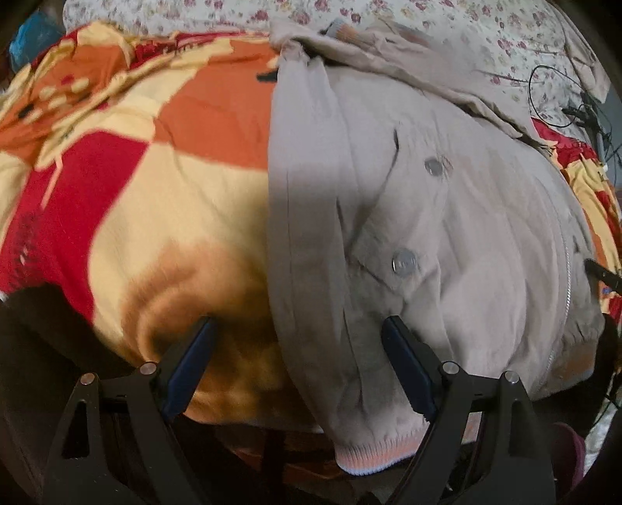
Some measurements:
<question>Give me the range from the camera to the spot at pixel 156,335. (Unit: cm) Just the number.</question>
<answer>9.7</answer>
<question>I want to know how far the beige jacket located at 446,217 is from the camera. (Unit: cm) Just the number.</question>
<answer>12.6</answer>
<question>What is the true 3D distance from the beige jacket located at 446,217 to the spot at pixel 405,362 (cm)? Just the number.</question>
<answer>9.3</answer>
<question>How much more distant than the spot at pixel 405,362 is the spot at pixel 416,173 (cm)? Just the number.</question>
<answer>5.0</answer>
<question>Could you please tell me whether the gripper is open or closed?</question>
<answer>The gripper is open, with its two fingers spread well apart.</answer>
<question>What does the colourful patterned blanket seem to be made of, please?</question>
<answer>It seems to be made of a soft, fleece-like fabric.</answer>
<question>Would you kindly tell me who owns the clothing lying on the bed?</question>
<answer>Sorry, I can't tell from the photo.</answer>
